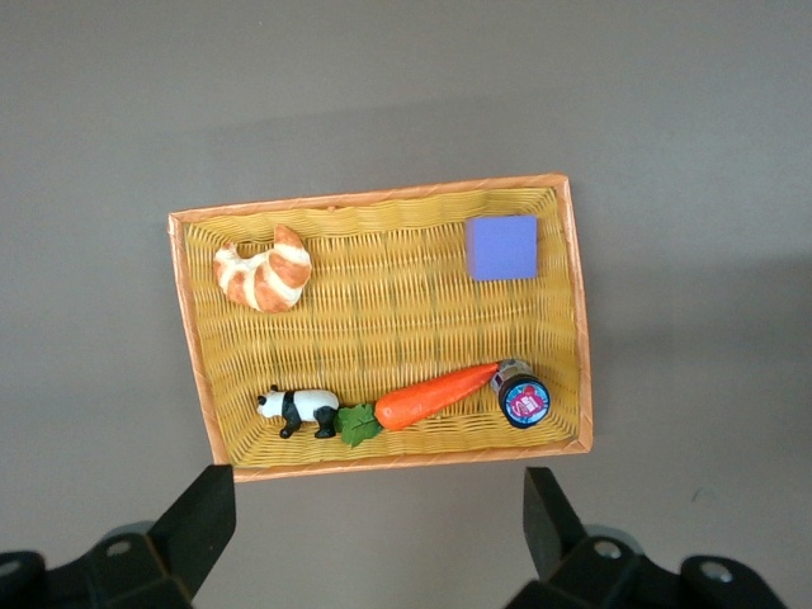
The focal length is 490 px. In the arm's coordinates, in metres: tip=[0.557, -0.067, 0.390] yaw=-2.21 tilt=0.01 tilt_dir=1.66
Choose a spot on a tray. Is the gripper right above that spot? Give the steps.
Tray: at (390, 316)
Where the gripper would land: (404, 332)
Gap right in the image ≈ -0.017 m
Gap up in the image ≈ 0.017 m
Image right, in the arm's axes = (cos(yaw), sin(yaw)) = (cos(-2.21), sin(-2.21)) = (-0.597, -0.803)
Image up, in the arm's axes = (-sin(yaw), cos(yaw)) = (0.803, -0.597)
Move = gap right × image right + gap up × image up = -0.017 × (-0.597, -0.803) + 0.017 × (0.803, -0.597) = (0.024, 0.004) m
Target = tip + move = (0.557, -0.067) + (0.024, 0.004) = (0.581, -0.063) m
Distance to move = √(0.024² + 0.004²) = 0.024 m
Lined up (within 0.02 m)? 0.024 ≥ 0.02, so no
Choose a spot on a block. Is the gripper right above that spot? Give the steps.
Block: at (500, 241)
Where the gripper would land: (404, 332)
Gap right in the image ≈ 0.095 m
Gap up in the image ≈ 0.095 m
Image right, in the arm's axes = (cos(yaw), sin(yaw)) = (cos(-2.21), sin(-2.21)) = (-0.597, -0.803)
Image up, in the arm's axes = (-sin(yaw), cos(yaw)) = (0.803, -0.597)
Move = gap right × image right + gap up × image up = 0.095 × (-0.597, -0.803) + 0.095 × (0.803, -0.597) = (0.020, -0.133) m
Target = tip + move = (0.557, -0.067) + (0.020, -0.133) = (0.577, -0.200) m
Distance to move = √(0.020² + (-0.133)²) = 0.134 m
Lined up (within 0.02 m)? 0.134 ≥ 0.02, so no
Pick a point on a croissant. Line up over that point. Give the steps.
Croissant: at (267, 282)
Where the gripper would land: (404, 332)
Gap right in the image ≈ -0.138 m
Gap up in the image ≈ 0.061 m
Image right, in the arm's axes = (cos(yaw), sin(yaw)) = (cos(-2.21), sin(-2.21)) = (-0.597, -0.803)
Image up, in the arm's axes = (-sin(yaw), cos(yaw)) = (0.803, -0.597)
Move = gap right × image right + gap up × image up = -0.138 × (-0.597, -0.803) + 0.061 × (0.803, -0.597) = (0.131, 0.074) m
Target = tip + move = (0.557, -0.067) + (0.131, 0.074) = (0.688, 0.007) m
Distance to move = √(0.131² + 0.074²) = 0.150 m
Lined up before moving (within 0.02 m)? 0.150 ≥ 0.02, so no
